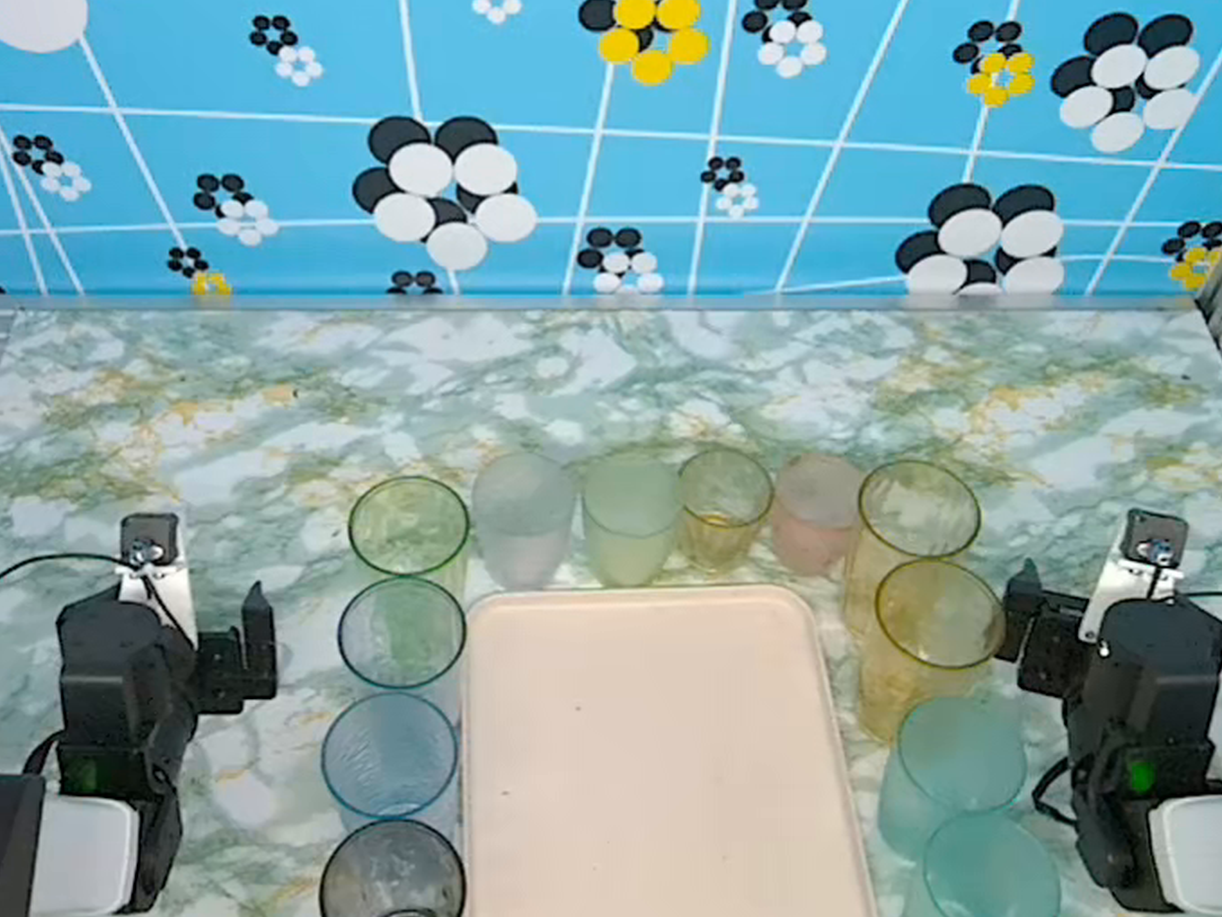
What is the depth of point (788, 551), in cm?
103.5
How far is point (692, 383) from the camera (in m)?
1.177
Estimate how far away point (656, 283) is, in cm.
126.8
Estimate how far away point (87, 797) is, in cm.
67.3
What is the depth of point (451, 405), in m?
1.158
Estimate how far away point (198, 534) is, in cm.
107.4
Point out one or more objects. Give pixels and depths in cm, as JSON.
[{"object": "dark grey clear glass", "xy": [392, 908], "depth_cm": 86.4}, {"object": "blue clear glass", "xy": [394, 752], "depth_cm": 86.4}, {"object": "teal glass", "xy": [976, 907], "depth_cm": 87.3}]
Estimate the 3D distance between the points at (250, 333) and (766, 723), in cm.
59.1
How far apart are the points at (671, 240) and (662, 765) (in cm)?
50.6
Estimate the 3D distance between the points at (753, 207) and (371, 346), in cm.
37.0
